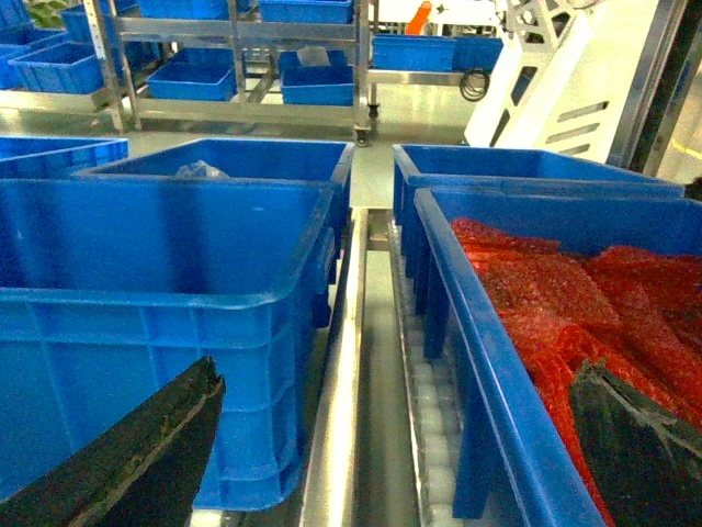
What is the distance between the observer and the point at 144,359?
258 millimetres

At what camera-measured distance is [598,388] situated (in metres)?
0.093

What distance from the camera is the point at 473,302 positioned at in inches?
9.80

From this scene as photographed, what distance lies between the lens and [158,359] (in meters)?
0.257

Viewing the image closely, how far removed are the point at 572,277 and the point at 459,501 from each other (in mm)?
265

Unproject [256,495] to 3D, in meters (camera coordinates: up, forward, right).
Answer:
(-0.154, 0.302, -0.071)

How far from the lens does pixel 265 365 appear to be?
0.871 ft

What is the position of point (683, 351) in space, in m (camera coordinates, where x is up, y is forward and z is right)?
(-0.072, 0.395, 0.294)

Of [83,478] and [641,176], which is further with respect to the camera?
[641,176]

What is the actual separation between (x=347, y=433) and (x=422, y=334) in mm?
180

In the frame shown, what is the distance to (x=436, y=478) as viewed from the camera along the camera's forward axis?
332 millimetres

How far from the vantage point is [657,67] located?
741 millimetres

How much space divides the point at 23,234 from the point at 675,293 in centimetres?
81.6

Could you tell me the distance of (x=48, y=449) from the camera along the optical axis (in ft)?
0.944

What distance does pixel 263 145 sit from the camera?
98.6 cm

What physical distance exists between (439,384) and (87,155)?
829 millimetres

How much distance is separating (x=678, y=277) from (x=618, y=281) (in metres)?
0.092

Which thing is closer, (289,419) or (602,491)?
(602,491)

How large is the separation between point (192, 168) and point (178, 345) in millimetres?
627

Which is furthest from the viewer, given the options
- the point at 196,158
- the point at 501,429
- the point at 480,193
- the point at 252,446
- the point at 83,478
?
the point at 196,158

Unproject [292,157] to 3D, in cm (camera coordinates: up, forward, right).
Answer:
(26.0, 99.4, -15.2)

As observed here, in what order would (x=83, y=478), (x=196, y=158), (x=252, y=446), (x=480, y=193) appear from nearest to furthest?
(x=83, y=478) < (x=252, y=446) < (x=480, y=193) < (x=196, y=158)
